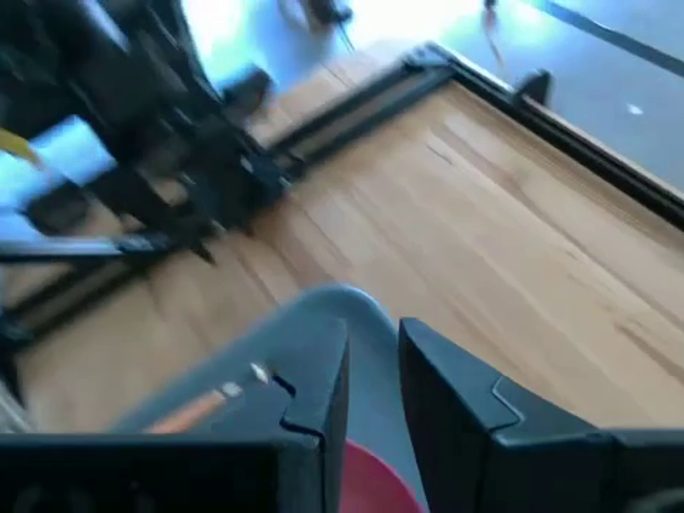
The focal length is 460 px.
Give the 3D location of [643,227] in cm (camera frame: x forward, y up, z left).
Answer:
(52.2, 3.3, -33.9)

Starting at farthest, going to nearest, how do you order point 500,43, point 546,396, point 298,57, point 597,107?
1. point 298,57
2. point 500,43
3. point 597,107
4. point 546,396

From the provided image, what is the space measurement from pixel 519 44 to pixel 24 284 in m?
2.113

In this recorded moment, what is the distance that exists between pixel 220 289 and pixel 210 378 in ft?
0.383

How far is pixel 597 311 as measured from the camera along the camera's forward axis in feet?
1.583

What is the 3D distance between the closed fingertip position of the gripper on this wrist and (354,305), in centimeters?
41.4

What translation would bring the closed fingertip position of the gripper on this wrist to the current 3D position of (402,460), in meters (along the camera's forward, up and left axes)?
(0.330, -0.176, -0.049)

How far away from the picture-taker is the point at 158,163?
31.8 centimetres

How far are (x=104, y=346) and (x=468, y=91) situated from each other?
0.611 metres

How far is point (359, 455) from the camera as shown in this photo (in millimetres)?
419

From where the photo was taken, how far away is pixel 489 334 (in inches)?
19.35

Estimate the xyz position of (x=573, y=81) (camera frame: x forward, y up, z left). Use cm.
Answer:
(186.1, 70.2, -93.0)

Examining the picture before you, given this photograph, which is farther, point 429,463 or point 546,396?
point 546,396

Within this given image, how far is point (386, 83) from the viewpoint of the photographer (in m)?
0.710

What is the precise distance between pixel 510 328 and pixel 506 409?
17.96 inches

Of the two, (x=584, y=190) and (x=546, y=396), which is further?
(x=584, y=190)

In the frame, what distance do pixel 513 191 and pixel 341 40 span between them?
1956 mm

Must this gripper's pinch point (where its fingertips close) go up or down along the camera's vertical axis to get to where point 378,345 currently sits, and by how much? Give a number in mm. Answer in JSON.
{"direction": "down", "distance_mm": 78}

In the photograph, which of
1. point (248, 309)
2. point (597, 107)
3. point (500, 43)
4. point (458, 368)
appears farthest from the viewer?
point (500, 43)

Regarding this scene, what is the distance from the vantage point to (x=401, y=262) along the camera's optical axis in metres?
0.555

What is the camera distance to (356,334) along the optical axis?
51.4 cm

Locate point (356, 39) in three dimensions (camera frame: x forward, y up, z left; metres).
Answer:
(2.271, 1.071, -0.073)

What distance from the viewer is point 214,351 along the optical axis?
0.535 meters

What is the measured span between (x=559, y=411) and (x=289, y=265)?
1.721 feet

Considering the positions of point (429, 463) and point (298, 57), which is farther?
point (298, 57)

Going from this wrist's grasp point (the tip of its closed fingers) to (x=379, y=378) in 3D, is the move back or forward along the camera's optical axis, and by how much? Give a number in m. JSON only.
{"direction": "forward", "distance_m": 0.375}

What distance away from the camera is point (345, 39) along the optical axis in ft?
7.417
